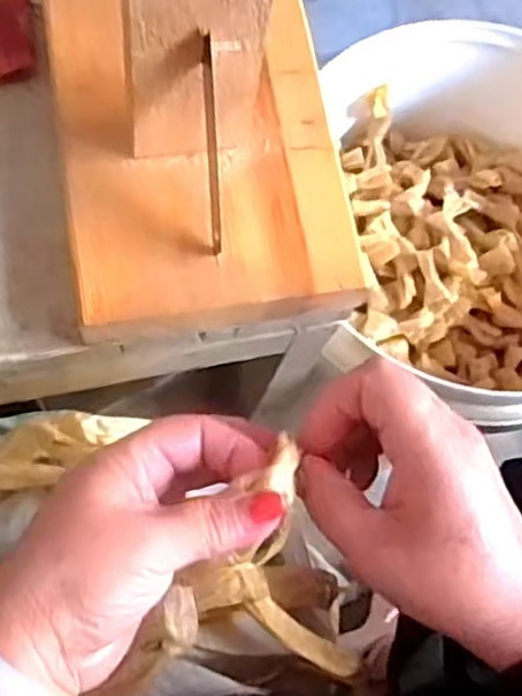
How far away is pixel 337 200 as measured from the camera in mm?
411

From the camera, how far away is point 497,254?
642 millimetres

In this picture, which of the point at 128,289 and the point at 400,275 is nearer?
the point at 128,289

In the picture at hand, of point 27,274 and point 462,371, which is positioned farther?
point 462,371

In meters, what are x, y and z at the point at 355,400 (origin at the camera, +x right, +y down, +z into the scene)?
(0.037, 0.021, 0.325)

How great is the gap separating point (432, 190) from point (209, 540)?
0.449m

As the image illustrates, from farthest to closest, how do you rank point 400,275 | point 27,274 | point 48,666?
point 400,275 → point 27,274 → point 48,666

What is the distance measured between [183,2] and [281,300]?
0.142 metres

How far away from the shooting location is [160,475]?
323mm

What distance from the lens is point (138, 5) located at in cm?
31.2

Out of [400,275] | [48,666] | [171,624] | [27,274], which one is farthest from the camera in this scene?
[400,275]

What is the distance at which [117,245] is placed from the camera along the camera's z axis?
1.260 feet

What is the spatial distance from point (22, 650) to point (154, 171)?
0.783ft

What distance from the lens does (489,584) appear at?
0.989ft

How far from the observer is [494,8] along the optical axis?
1.135m

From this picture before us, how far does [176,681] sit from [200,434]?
17.7 cm

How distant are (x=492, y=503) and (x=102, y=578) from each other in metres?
0.149

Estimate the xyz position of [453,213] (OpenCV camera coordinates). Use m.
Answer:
(0.150, -0.105, 0.655)

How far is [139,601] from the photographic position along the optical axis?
0.288 meters

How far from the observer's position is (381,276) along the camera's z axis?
2.078 ft

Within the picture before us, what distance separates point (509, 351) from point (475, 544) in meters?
0.385

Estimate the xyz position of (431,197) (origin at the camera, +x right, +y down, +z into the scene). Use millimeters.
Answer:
(136, -120, 668)
